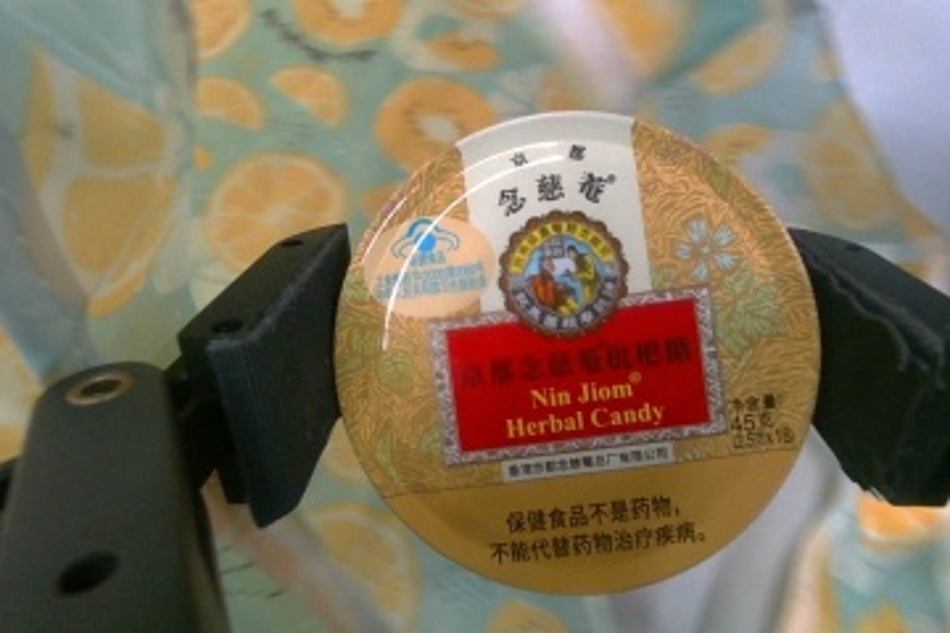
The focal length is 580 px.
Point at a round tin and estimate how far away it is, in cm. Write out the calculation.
Position in the image: (576, 338)
Edge pixels: (406, 184), (745, 524)
Apparent span = sqrt((745 - 406)^2 + (524 - 184)^2) = 480 px
Real span: about 6.4 cm
Distance = focal length * real span / apparent span = 580 * 6.4 / 480 = 7.7 cm
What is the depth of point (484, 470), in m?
0.076
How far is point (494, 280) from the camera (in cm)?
7.5
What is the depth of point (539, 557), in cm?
7.7
